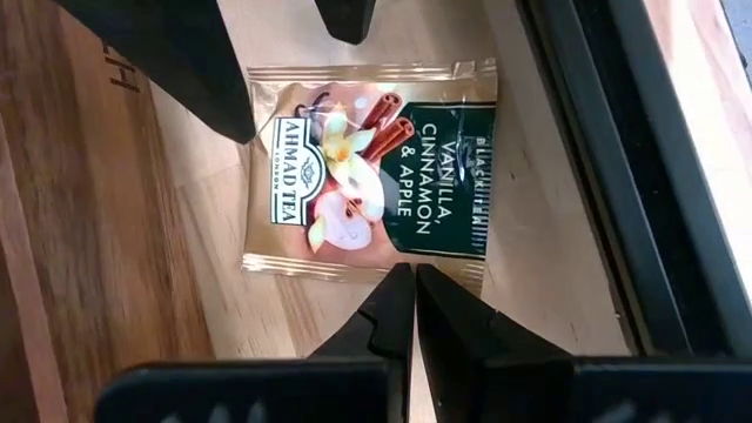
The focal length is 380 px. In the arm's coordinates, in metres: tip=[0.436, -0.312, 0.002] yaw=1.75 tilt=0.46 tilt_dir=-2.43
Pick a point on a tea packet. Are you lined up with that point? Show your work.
Tea packet: pixel (371, 147)
Going straight down, the gripper lands at: (420, 277)
Offset right in the image ≈ -0.013 m
Offset up in the image ≈ 0.038 m
Image right, in the arm's axes = (cos(yaw), sin(yaw)) = (cos(1.75), sin(1.75)) = (-0.178, 0.984)
Image up, in the arm's axes = (-sin(yaw), cos(yaw)) = (-0.984, -0.178)
Move = offset right × image right + offset up × image up = -0.013 × (-0.178, 0.984) + 0.038 × (-0.984, -0.178) = (-0.035, -0.020) m
New position = tip + move = (0.436, -0.312) + (-0.035, -0.020) = (0.401, -0.332) m
Length of the move = √((-0.035)² + (-0.020)²) = 0.040 m
Lined up (within 0.02 m)? 0.040 ≥ 0.02, so no
